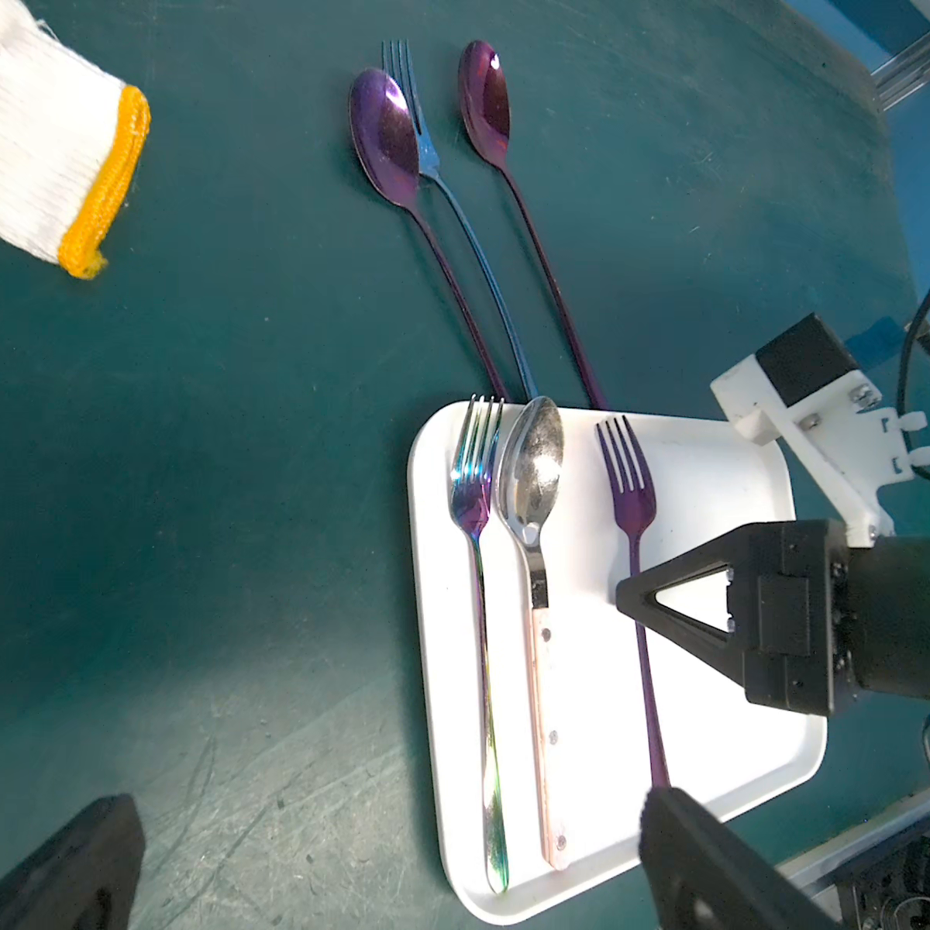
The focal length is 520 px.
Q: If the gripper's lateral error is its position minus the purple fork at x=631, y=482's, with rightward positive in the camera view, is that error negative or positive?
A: negative
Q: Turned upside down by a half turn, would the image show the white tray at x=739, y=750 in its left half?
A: yes
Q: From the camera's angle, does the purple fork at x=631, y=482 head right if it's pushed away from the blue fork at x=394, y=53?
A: yes
